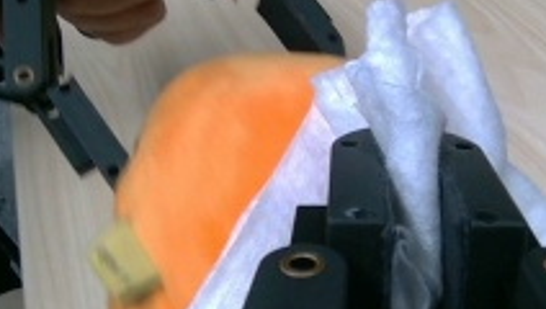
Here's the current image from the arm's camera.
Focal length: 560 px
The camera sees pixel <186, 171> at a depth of 13.2 centimeters.
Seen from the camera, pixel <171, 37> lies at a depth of 36.6 centimeters.
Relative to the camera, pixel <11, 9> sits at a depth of 16.8 centimeters.
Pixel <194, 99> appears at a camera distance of 14.4 centimeters.
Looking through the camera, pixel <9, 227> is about 130.5 centimeters away.
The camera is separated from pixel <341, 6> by 33.0 centimeters.
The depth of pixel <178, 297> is 12.0 centimeters.
